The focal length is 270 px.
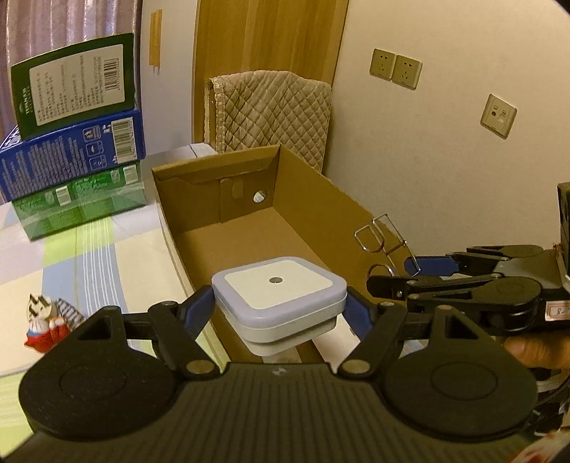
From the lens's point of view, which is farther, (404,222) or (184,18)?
(404,222)

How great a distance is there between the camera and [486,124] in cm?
48.9

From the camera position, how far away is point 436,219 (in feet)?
2.323

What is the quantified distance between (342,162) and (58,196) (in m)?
0.872

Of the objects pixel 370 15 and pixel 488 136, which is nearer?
pixel 488 136

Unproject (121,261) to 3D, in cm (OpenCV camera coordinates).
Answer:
(-24.3, 5.4, 35.8)

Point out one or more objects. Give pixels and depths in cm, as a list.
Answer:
- white night light [279,302]: 11.9 cm

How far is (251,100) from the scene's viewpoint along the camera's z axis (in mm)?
635

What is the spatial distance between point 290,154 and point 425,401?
39.1cm

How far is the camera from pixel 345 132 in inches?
34.62

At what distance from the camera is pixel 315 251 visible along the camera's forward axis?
0.424m

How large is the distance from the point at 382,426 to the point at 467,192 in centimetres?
76.2

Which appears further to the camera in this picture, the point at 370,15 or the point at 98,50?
the point at 370,15

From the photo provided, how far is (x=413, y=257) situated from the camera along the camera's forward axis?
23.5 cm

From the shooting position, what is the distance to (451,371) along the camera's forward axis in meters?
0.050

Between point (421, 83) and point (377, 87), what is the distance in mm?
153

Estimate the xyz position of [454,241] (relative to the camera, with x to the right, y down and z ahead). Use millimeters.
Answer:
(527, 46, 675)

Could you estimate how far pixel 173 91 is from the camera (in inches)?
27.52
